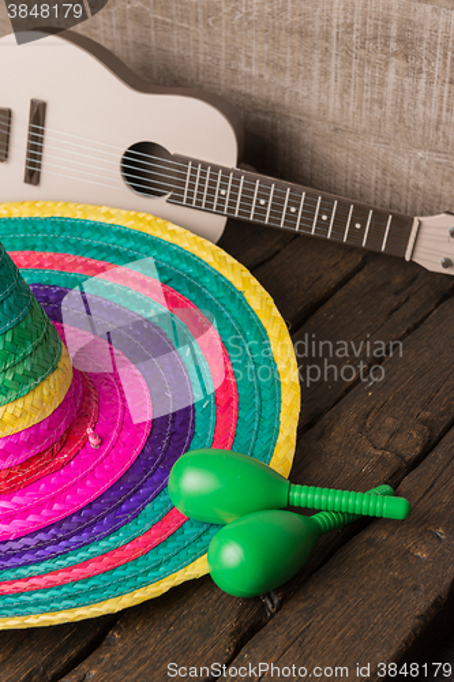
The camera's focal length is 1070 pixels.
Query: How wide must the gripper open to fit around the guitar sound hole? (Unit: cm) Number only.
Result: 6.7
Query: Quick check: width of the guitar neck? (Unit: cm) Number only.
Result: 4.5
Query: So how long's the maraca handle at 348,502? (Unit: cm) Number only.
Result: 9.8
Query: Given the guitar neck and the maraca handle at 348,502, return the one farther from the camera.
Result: guitar neck
